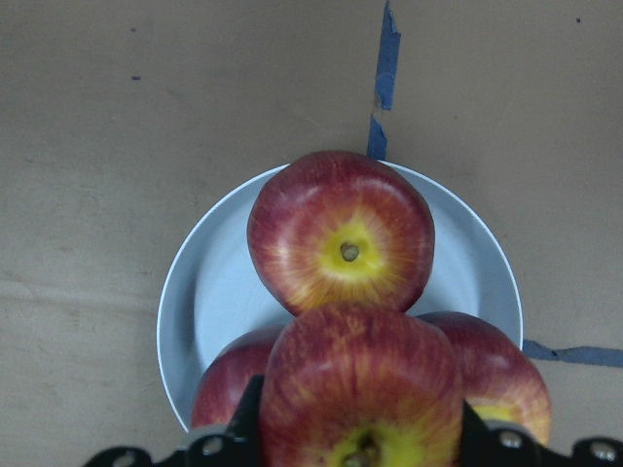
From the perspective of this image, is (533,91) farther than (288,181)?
Yes

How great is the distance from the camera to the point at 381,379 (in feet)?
0.373

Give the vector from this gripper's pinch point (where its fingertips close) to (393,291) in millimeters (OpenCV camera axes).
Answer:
(19, -36, 12)

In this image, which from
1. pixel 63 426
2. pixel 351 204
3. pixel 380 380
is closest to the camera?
pixel 380 380

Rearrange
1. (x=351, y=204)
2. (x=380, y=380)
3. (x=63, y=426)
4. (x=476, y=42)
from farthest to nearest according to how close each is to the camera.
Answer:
(x=63, y=426) → (x=476, y=42) → (x=351, y=204) → (x=380, y=380)

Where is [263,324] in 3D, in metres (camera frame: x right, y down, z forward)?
(-0.026, 0.047, 0.239)

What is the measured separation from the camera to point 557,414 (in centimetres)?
25.1

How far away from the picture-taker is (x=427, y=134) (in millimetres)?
234

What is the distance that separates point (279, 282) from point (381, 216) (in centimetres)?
4.6

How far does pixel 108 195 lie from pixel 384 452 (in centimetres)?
19.2

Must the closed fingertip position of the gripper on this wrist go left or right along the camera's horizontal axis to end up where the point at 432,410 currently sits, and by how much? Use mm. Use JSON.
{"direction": "right", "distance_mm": 18}

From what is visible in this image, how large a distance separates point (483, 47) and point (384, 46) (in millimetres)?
50

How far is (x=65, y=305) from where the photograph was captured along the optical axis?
0.802 ft

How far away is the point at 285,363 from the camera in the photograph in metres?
0.121

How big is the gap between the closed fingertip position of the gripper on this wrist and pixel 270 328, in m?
0.075

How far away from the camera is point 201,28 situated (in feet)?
0.749

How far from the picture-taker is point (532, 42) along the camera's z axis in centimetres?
22.9

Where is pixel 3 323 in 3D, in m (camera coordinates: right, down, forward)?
(-0.169, 0.048, 0.246)

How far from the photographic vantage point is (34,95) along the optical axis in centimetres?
23.2

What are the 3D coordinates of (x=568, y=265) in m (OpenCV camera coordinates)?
(0.137, 0.016, 0.242)

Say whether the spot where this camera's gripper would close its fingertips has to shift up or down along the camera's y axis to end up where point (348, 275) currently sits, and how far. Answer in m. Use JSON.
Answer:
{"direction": "up", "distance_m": 0.042}

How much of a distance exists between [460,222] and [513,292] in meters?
0.042

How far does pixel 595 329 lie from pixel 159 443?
0.818ft

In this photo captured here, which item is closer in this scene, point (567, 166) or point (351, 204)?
point (351, 204)

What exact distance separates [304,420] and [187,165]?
162 millimetres

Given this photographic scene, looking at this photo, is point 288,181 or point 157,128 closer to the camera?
point 288,181

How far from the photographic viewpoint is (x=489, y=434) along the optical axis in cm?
11.1
